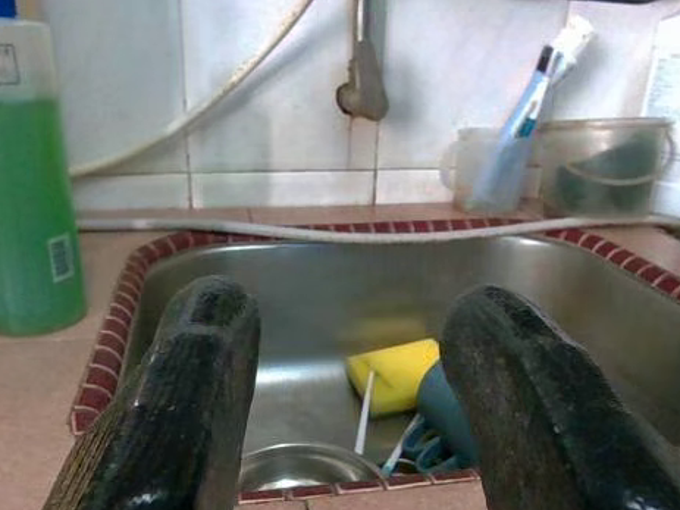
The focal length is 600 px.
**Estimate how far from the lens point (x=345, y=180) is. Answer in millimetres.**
612 millimetres

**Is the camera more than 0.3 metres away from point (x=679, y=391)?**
yep

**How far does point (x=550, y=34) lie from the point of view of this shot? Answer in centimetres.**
60.7 centimetres

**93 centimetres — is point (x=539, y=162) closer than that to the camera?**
yep

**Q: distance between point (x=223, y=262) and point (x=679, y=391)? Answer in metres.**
0.369 metres

